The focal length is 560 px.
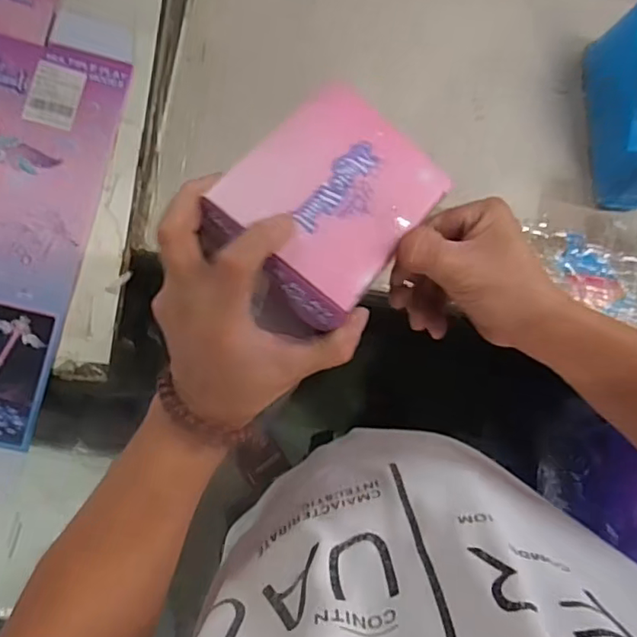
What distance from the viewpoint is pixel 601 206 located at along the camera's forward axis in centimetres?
65.4

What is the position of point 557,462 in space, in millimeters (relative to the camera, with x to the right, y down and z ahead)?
(318, 192, 725)

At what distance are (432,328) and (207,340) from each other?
0.147 metres

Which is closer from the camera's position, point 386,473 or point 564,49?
point 386,473

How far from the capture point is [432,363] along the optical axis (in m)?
1.217

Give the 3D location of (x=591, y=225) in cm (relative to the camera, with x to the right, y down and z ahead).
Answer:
(32.1, -10.5, 65.4)

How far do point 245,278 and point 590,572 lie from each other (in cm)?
23.2

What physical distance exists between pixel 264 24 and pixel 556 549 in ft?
2.000

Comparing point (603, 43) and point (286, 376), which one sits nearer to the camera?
point (286, 376)

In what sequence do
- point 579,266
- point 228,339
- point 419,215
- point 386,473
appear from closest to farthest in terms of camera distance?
point 228,339
point 419,215
point 386,473
point 579,266

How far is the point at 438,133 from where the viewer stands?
2.118 ft

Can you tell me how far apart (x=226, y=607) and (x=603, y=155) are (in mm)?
608

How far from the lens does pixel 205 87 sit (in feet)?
2.101

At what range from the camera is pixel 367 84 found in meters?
0.653

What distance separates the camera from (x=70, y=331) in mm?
581

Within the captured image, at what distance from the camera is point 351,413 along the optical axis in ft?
4.231

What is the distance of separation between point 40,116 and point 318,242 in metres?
0.462

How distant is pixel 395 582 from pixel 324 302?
0.144 metres

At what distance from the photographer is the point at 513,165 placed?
648 millimetres

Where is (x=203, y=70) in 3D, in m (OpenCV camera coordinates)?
(-0.124, -0.271, 0.642)

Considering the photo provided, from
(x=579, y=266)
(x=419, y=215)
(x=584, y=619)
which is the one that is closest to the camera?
(x=584, y=619)

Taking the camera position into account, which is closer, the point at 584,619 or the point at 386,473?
the point at 584,619

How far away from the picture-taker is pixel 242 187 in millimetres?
293
